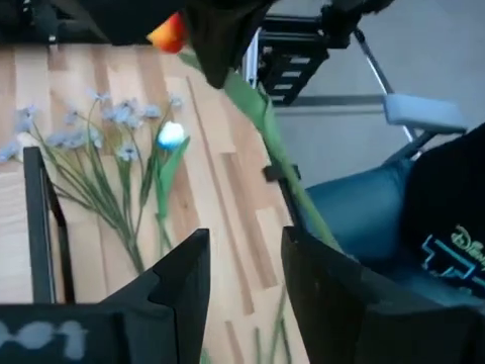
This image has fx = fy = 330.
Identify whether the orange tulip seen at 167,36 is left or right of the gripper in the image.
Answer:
left
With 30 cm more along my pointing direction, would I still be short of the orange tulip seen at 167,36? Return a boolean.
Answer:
False
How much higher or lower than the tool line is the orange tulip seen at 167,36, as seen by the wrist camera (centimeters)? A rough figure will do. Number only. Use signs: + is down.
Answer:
-7
